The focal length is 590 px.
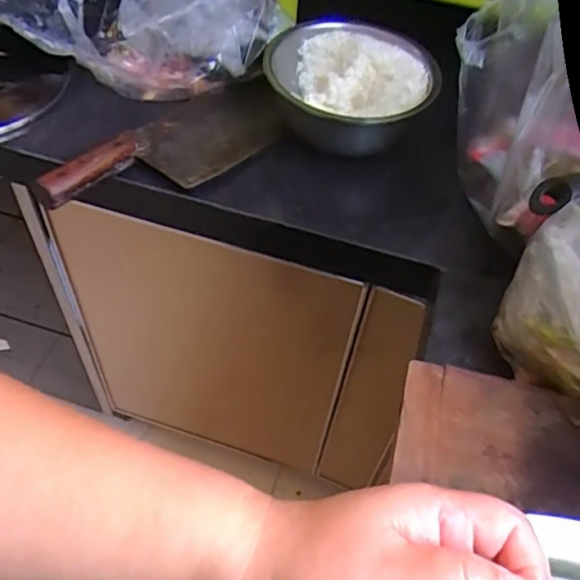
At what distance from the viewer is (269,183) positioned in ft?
2.106

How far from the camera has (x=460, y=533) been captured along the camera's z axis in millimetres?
223

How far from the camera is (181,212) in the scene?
0.635 meters

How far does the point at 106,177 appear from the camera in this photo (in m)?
0.588

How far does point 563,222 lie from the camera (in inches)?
17.93

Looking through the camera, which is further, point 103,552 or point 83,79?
point 83,79

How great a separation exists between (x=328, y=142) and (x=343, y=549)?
1.634 feet

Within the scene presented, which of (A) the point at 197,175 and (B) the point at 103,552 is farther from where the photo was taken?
(A) the point at 197,175

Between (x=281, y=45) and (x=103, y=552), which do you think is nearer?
(x=103, y=552)

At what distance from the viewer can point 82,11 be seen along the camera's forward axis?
72.6cm

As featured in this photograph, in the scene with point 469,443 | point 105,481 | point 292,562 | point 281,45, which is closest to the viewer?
point 292,562

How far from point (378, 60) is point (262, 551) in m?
0.576

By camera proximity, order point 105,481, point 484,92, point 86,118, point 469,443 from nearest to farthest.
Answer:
point 105,481 < point 469,443 < point 484,92 < point 86,118

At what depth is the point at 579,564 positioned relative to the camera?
0.293 meters

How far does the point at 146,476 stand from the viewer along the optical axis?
0.246 meters

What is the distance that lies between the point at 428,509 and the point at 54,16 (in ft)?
2.272

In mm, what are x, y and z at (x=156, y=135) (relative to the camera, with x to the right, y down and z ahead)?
(-143, -165, 632)

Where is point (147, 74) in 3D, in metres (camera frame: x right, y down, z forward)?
(-0.159, -0.241, 0.662)

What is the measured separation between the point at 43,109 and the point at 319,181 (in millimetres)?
314

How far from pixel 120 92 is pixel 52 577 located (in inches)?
22.31

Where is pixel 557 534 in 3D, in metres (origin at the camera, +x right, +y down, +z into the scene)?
(0.135, 0.123, 0.299)

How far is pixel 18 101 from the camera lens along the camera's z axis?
70.8 centimetres

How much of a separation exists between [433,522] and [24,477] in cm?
16.3
